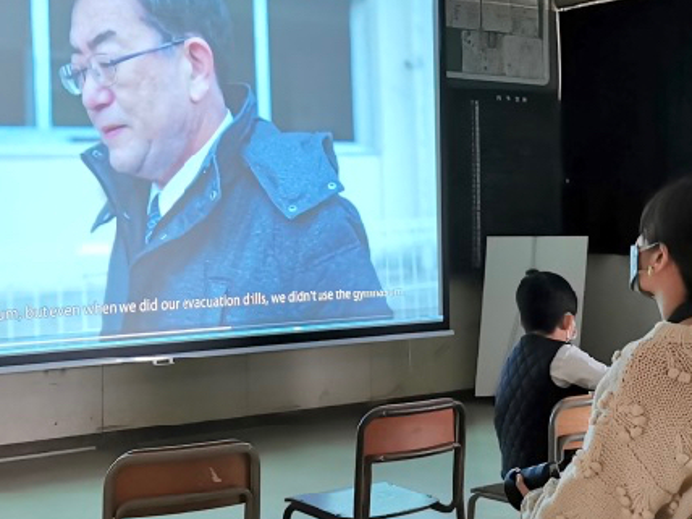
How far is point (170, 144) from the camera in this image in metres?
5.24

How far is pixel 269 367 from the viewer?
642 centimetres

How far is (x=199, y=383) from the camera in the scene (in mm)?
6109

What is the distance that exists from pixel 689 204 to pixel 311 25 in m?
4.07

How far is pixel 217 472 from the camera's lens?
8.25ft

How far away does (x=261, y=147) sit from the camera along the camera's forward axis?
563cm

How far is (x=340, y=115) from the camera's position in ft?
19.8

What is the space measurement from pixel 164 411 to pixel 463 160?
252 cm

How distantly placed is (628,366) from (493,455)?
3.81m

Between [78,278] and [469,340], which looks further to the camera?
[469,340]

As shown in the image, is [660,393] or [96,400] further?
[96,400]

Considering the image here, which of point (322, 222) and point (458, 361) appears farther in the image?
point (458, 361)

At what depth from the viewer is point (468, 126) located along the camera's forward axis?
7182mm

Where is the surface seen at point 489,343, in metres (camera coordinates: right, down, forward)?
(0.87, 0.51, 7.05)

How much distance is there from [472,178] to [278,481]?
2.76 meters

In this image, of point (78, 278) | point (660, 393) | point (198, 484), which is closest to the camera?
point (660, 393)

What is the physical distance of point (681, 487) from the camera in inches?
77.1

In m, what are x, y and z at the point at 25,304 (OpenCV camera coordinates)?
(-1.40, 0.20, 4.88)

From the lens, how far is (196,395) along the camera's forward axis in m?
6.10

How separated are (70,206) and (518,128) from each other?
136 inches

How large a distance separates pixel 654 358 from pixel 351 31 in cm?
438

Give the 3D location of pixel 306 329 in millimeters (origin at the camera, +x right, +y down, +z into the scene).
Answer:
(-205, 350, 5773)

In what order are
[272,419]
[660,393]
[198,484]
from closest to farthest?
1. [660,393]
2. [198,484]
3. [272,419]
